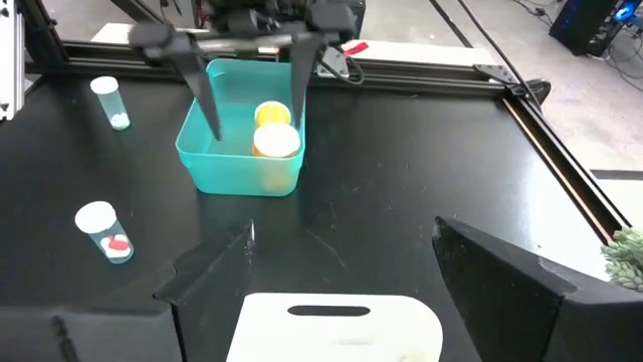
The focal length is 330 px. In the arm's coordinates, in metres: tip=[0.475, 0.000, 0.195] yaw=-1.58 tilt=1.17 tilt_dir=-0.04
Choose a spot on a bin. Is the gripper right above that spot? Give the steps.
Bin: pixel (229, 174)
Going straight down, the gripper lands: below the picture
Offset right in the picture ≈ -0.091 m
Offset up in the picture ≈ 0.175 m
Picture right, in the arm's axes = (cos(yaw), sin(yaw)) = (cos(-1.58), sin(-1.58)) = (-0.009, -1.000)
Picture up, in the arm's axes = (-sin(yaw), cos(yaw)) = (1.000, -0.009)
Move = offset right × picture right + offset up × picture up = -0.091 × (-0.009, -1.000) + 0.175 × (1.000, -0.009) = (0.176, 0.089) m
Goal = tip + move = (0.475, 0.000) + (0.176, 0.089) = (0.651, 0.089) m
Length of the move = √(0.176² + 0.089²) = 0.197 m
Lined up (within 0.02 m)? 0.197 ≥ 0.02, so no
